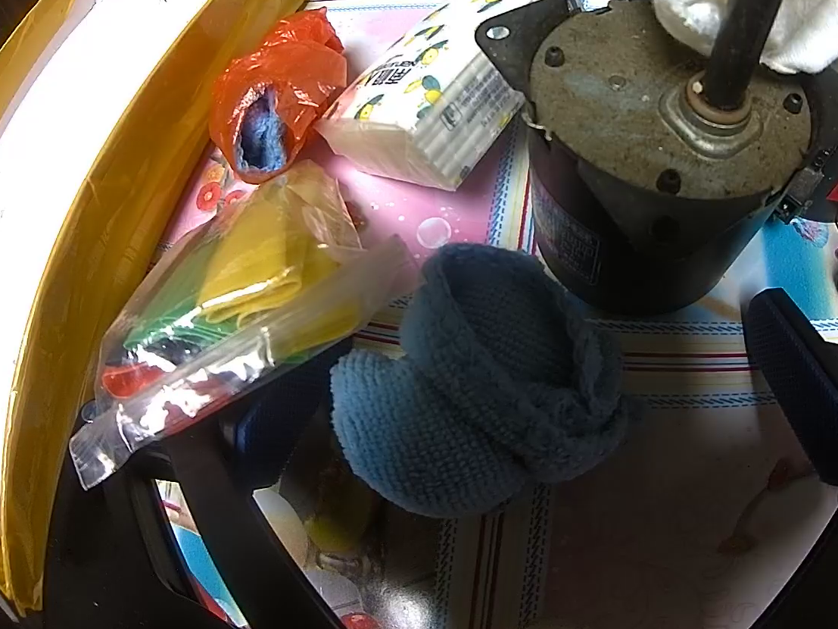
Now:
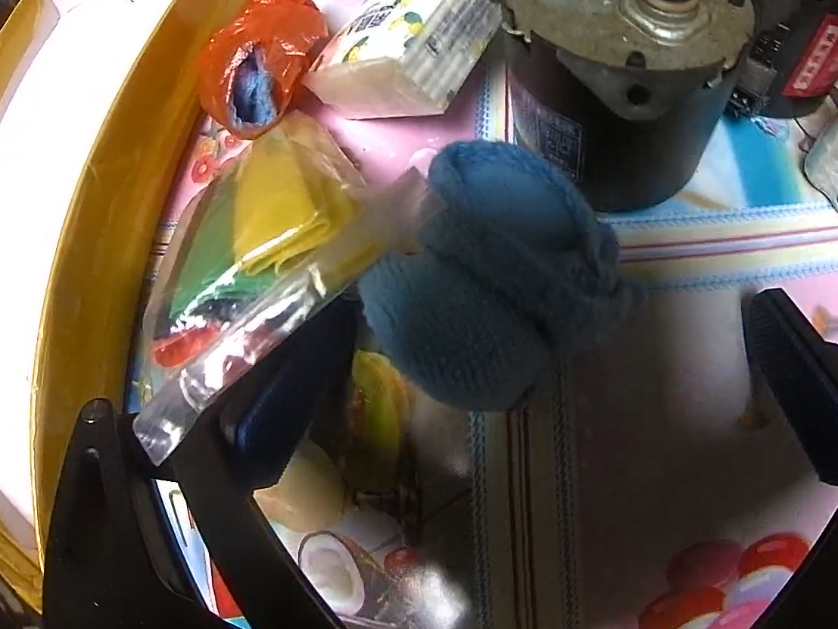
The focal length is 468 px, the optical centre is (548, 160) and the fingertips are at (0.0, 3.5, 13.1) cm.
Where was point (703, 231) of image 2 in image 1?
[719, 343]
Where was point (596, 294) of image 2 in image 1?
[584, 434]
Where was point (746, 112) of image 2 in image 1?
[786, 216]
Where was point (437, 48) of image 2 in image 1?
[455, 120]
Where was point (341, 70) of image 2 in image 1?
[352, 125]
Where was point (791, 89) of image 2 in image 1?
[836, 195]
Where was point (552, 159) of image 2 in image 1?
[565, 260]
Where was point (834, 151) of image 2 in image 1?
out of view
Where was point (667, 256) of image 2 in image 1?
[676, 368]
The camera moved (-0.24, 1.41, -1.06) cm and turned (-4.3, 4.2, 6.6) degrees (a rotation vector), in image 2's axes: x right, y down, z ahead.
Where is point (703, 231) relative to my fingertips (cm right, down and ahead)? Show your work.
In image 1: (719, 343)
Lens distortion: too large to triangulate
Depth ≈ 12.4 cm
Right of the camera ≈ 4.3 cm
Down from the camera ≈ 2.0 cm
Offset = (right, down, depth) − fingertips = (4.3, 2.0, 12.4) − (0.0, 3.5, 13.1) = (4.3, -1.5, -0.7) cm
Between the fingers? maybe
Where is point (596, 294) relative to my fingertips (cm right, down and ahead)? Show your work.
In image 1: (584, 434)
Lens distortion: too large to triangulate
Depth ≈ 7.8 cm
Right of the camera = (x − centre x) × depth / focal length = (596 − 548) × 7.8 / 468 = 0.8 cm
Down from the camera = (y − centre y) × depth / focal length = (294 − 160) × 7.8 / 468 = 2.2 cm
Offset = (right, down, depth) − fingertips = (0.8, 2.2, 7.8) − (0.0, 3.5, 13.1) = (0.8, -1.3, -5.3) cm
Between the fingers? no
